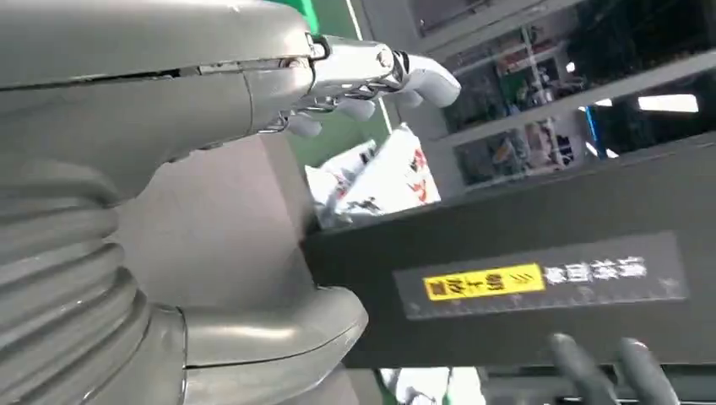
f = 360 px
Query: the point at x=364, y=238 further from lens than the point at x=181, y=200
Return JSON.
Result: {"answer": true}
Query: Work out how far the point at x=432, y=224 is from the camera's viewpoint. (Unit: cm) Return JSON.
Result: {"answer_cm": 30.1}
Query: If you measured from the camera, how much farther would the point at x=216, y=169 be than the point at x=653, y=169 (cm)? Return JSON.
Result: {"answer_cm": 7.0}
